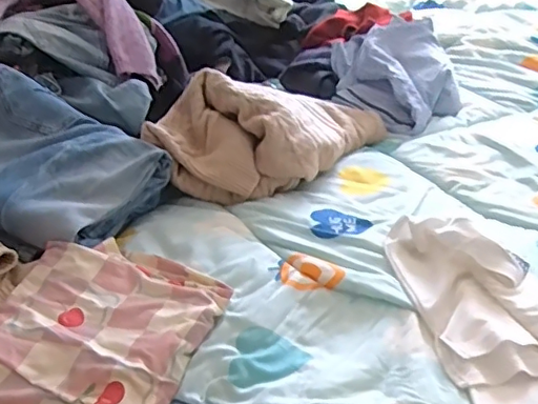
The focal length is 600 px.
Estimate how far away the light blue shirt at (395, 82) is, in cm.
114.6
